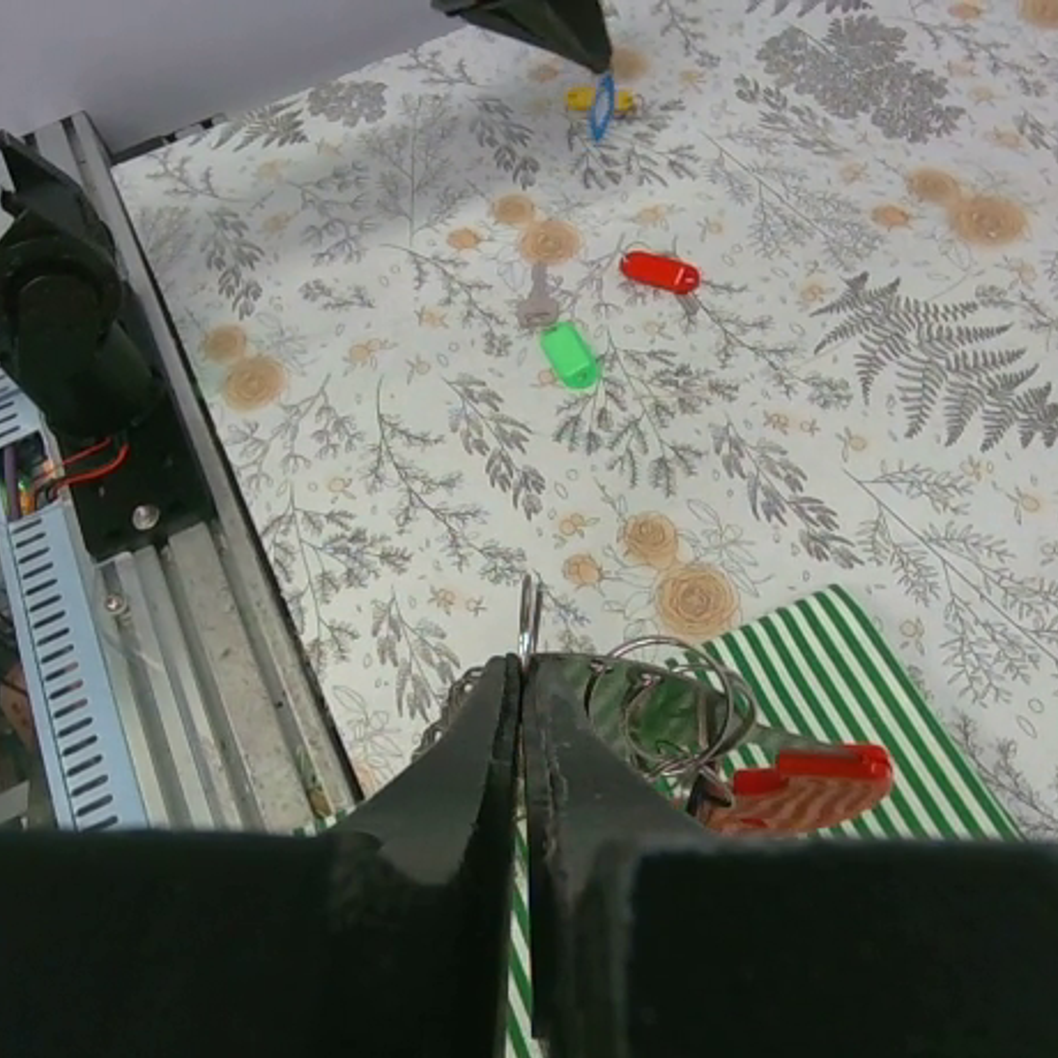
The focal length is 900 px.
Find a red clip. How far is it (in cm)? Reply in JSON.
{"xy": [668, 274], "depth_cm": 53.3}
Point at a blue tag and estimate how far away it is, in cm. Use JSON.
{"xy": [601, 113], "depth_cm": 60.6}
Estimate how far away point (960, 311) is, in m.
0.507
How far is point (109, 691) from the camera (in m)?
0.446
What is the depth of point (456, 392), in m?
0.515
